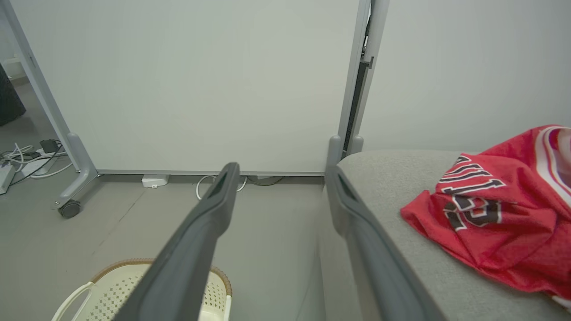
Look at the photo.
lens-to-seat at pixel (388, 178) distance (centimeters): 38.4
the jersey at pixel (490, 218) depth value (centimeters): 22.6
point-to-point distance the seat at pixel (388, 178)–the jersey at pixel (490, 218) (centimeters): 16.6
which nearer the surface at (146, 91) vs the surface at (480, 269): surface at (480, 269)
